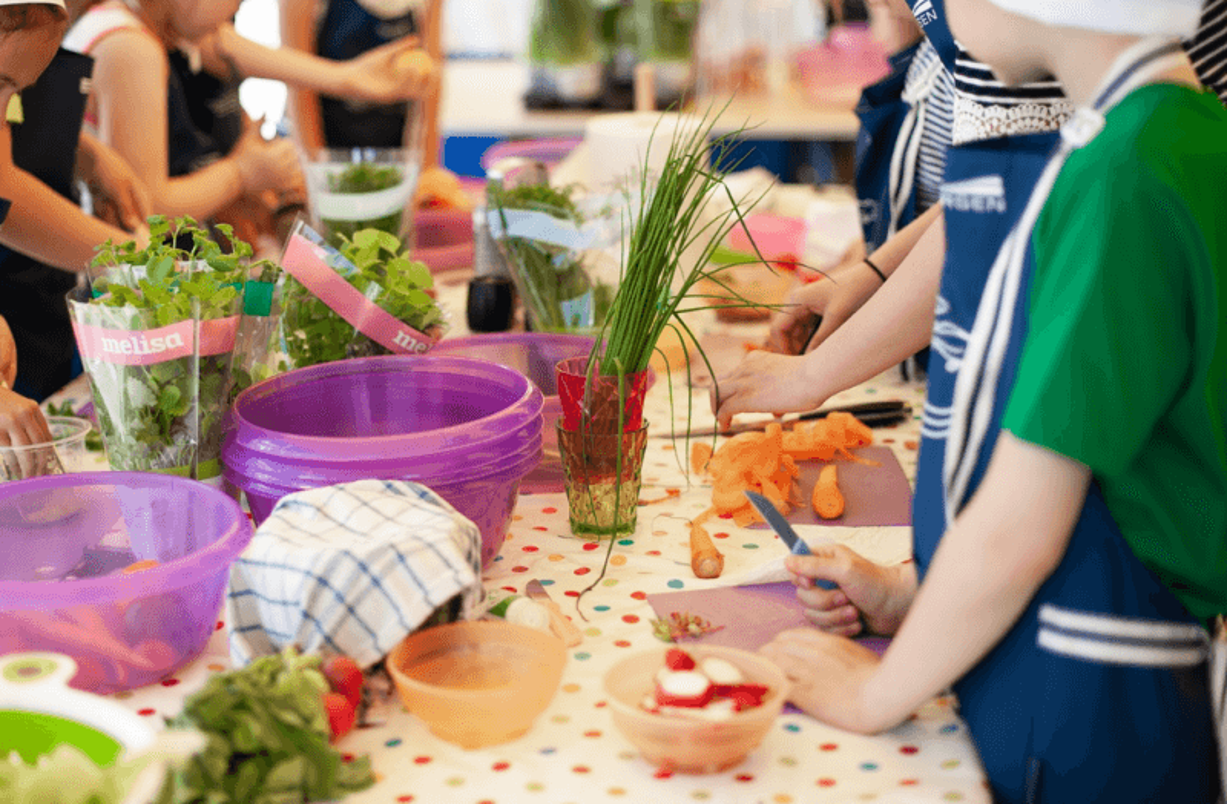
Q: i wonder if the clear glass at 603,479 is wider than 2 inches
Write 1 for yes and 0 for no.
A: 1
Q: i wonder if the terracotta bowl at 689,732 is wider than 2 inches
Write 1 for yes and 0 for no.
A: 1
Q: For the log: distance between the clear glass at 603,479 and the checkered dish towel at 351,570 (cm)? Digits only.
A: 33.3
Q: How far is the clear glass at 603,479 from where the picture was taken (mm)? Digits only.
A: 1513
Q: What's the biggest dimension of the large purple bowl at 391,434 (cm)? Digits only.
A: 25.2
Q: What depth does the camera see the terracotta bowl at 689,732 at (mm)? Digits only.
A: 1169
